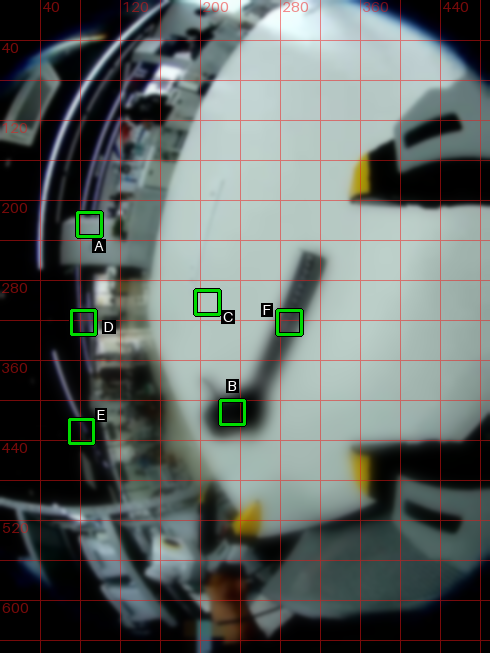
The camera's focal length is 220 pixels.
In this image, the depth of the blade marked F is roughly 0.9ft.
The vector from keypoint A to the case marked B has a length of 18.2ft.
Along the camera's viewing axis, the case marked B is 1.0ft out.
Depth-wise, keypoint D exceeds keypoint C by 14.3ft.
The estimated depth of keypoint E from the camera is 12.4ft.
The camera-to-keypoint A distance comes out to 11.8ft.
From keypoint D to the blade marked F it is 22.0ft.
